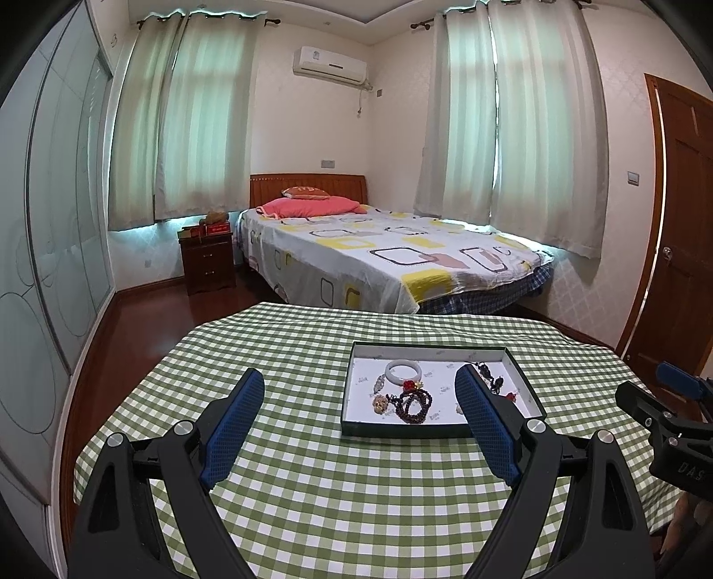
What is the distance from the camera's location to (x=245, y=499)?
0.25m

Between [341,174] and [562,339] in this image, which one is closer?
[562,339]

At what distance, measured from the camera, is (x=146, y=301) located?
5.903 feet

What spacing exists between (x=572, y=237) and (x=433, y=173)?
4.258ft

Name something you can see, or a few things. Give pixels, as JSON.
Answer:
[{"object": "bead bracelet", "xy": [412, 403]}, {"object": "bangle", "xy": [403, 371]}]

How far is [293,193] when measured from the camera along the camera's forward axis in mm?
2287

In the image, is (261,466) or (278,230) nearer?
(261,466)

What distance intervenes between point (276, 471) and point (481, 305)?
104.8 centimetres

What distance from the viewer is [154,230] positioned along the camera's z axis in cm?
186.8

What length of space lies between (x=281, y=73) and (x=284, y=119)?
0.56 meters

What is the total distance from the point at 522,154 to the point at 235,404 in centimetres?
211.8

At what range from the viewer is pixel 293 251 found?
136.3 cm

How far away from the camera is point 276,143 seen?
2329 millimetres

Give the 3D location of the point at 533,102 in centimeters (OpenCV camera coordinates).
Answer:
(122.6, -138.0, 125.9)

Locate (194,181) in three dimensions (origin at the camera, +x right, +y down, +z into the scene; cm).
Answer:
(-146.1, -102.1, 193.0)

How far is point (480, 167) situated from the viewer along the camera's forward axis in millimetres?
1782

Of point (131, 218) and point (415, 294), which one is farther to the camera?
point (131, 218)

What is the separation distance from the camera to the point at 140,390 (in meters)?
0.38
